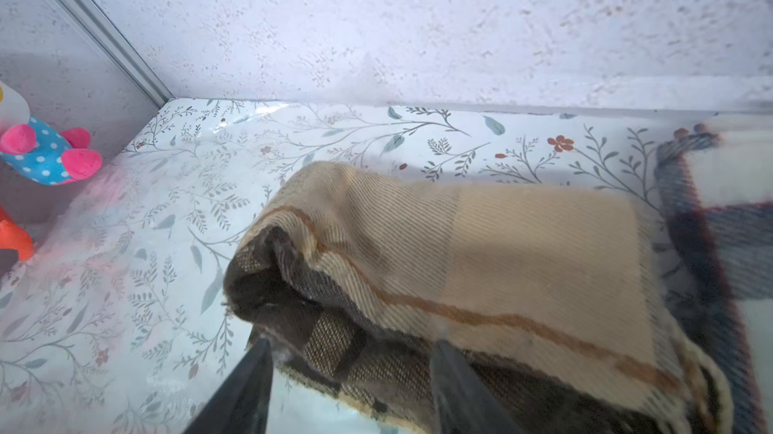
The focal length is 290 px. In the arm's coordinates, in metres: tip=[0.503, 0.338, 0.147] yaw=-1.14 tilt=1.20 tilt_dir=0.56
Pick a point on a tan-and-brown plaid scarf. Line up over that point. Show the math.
Tan-and-brown plaid scarf: at (458, 252)
Spot straight below the gripper: (400, 399)
Gap right in the picture ≈ 0.045 m
Gap up in the picture ≈ 0.069 m
Picture right, in the arm's axes = (cos(yaw), sin(yaw)) = (cos(-1.14), sin(-1.14)) = (0.418, -0.909)
Picture up, in the arm's axes = (-sin(yaw), cos(yaw)) = (0.909, 0.418)
Move = gap right · picture right + gap up · picture up = 0.045 · (0.418, -0.909) + 0.069 · (0.909, 0.418) = (0.082, -0.012) m
Target = tip + move = (0.503, 0.338) + (0.082, -0.012) = (0.585, 0.326) m
Distance to move = √(0.082² + (-0.012)²) = 0.083 m
Lined up to begin with (within 0.02 m)? 0.083 ≥ 0.02, so no
